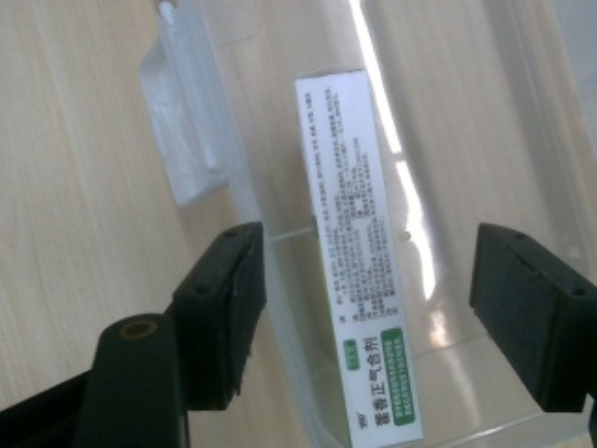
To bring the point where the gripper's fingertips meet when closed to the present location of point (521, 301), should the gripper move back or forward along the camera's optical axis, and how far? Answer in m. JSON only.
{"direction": "back", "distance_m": 0.028}

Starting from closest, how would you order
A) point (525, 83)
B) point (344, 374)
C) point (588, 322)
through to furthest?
point (588, 322) → point (344, 374) → point (525, 83)

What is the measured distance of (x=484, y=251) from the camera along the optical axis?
0.343 feet

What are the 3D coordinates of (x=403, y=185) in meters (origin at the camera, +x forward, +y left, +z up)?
(0.246, -0.065, 0.024)

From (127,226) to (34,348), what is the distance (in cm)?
9.0

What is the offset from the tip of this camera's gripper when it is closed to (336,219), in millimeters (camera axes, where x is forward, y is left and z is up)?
(39, 4, 8)

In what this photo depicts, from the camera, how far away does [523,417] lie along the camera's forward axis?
24.3cm

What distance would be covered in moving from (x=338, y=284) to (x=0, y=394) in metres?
0.23

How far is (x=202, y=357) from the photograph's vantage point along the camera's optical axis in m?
0.08

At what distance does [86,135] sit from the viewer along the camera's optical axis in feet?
0.82

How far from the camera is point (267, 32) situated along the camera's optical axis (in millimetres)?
248

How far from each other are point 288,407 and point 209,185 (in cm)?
15.3

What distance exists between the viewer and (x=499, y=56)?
244 mm

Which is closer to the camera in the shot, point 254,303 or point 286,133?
point 254,303

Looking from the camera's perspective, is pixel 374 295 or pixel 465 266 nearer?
pixel 374 295

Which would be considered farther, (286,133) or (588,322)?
(286,133)

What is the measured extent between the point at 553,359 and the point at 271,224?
0.19 metres

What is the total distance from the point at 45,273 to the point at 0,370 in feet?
0.20

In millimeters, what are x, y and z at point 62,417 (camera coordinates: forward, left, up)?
(69, 38, -32)

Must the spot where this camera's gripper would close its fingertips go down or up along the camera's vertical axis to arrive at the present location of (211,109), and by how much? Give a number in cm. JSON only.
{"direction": "up", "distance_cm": 4.8}

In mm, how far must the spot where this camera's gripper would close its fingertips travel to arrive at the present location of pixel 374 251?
40

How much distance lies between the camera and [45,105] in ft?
0.83

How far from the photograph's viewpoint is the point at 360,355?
14.9 cm

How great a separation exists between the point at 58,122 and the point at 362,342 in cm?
22.1

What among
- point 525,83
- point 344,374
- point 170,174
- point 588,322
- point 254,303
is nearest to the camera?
point 588,322

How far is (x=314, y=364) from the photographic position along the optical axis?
248 mm

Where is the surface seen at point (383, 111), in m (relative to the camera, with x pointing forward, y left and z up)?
(0.246, -0.053, 0.069)
